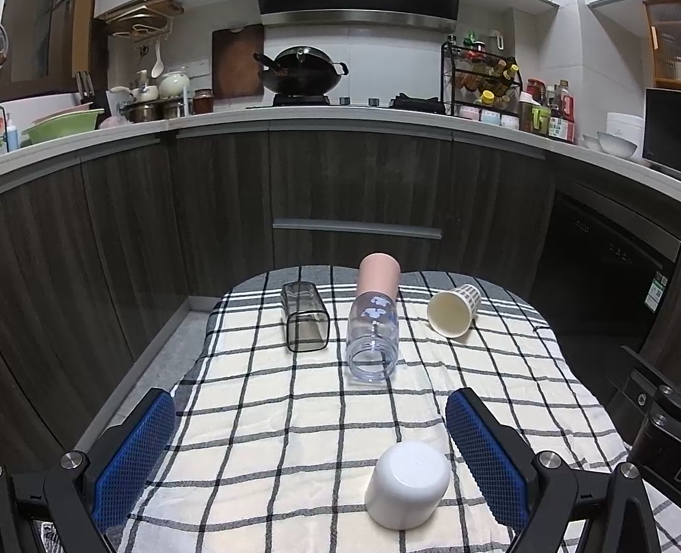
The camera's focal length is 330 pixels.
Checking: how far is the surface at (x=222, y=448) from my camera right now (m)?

0.282 meters

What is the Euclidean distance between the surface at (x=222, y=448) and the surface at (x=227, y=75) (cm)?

161.4 centimeters

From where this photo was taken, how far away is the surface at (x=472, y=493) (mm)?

246 millimeters

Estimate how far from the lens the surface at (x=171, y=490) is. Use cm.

22.7 centimeters

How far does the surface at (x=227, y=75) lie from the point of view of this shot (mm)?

1321 millimeters

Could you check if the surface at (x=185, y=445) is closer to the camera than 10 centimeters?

no

